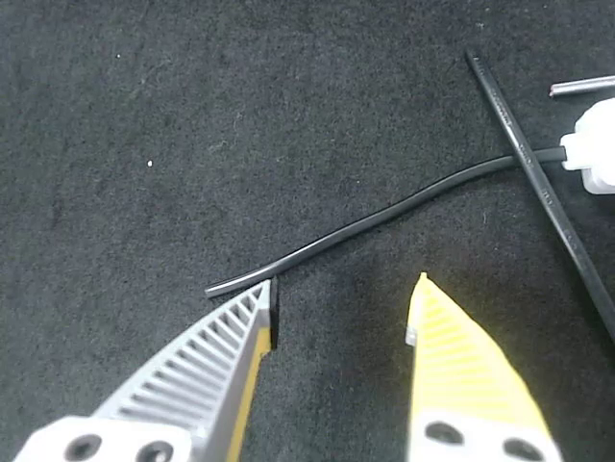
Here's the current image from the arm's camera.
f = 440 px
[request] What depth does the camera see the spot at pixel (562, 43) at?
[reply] 15.9 cm
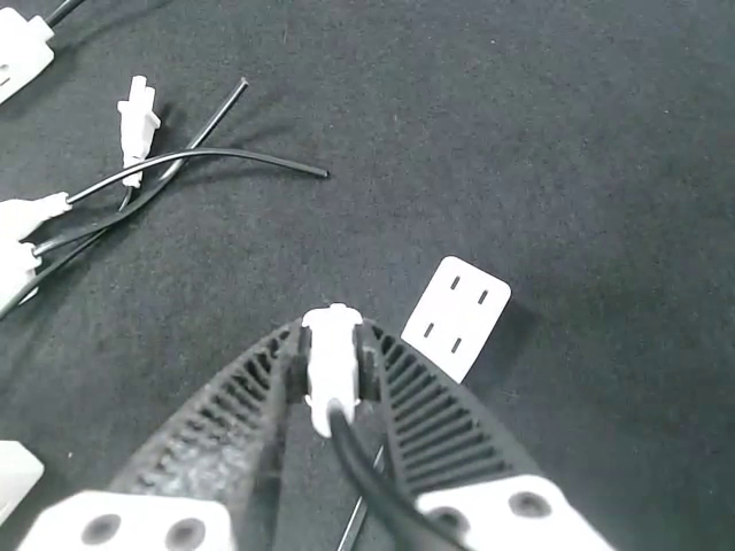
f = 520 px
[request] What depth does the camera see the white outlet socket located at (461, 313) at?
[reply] 19.8 cm
